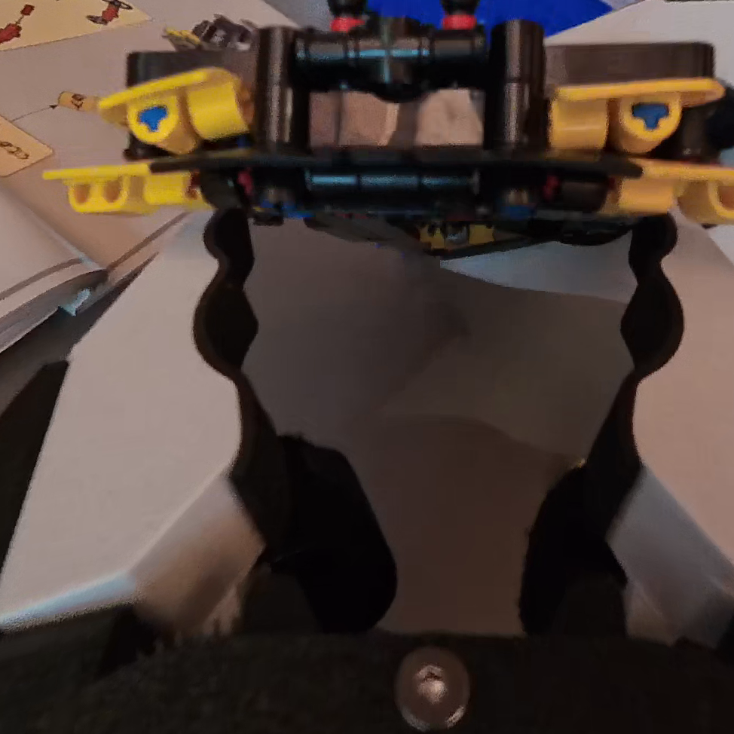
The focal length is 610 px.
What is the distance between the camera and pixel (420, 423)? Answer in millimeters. 246mm.
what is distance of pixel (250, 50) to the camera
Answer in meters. 0.091m.
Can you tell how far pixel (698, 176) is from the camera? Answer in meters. 0.082m.
